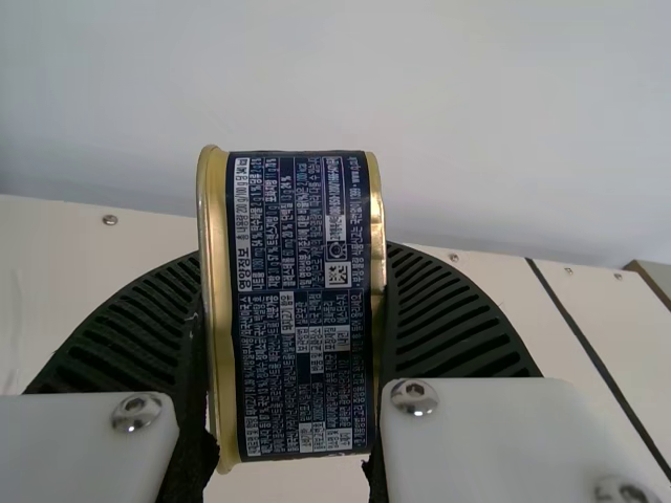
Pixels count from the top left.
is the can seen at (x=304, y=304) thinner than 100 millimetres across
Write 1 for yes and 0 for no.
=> 1
